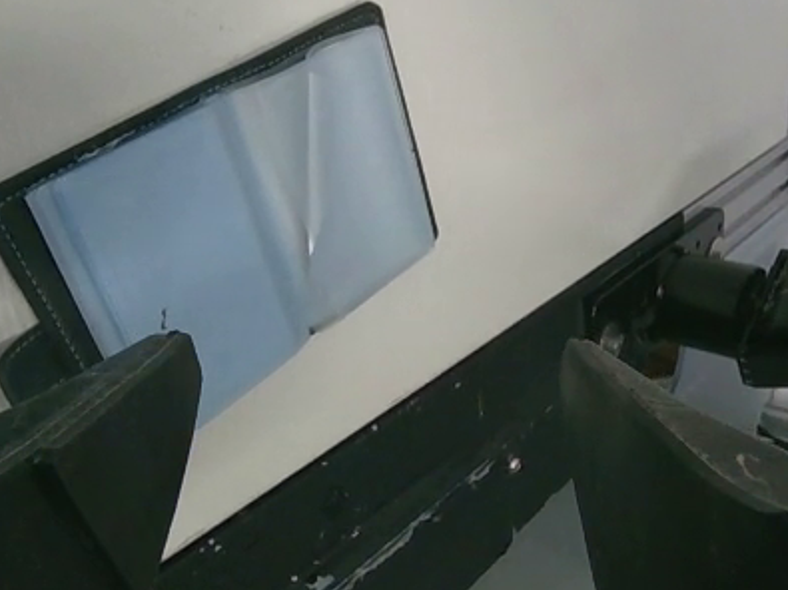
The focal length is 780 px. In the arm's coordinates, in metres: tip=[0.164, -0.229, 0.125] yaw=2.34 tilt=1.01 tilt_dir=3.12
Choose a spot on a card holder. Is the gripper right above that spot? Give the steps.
Card holder: pixel (236, 216)
Spot straight below the gripper: (96, 254)
Gap right in the picture: about 0.049 m
Gap up in the picture: about 0.004 m
Picture right, in the arm's axes = (cos(yaw), sin(yaw)) = (cos(2.34), sin(2.34)) = (-0.696, 0.718)
Picture up, in the arm's axes = (-sin(yaw), cos(yaw)) = (-0.718, -0.696)
Move = gap right * picture right + gap up * picture up = 0.049 * (-0.696, 0.718) + 0.004 * (-0.718, -0.696) = (-0.037, 0.032) m
New position = tip + move = (0.164, -0.229) + (-0.037, 0.032) = (0.127, -0.197) m
Distance to move = sqrt((-0.037)^2 + 0.032^2) = 0.049 m
Lined up (within 0.02 m)? 0.049 >= 0.02, so no
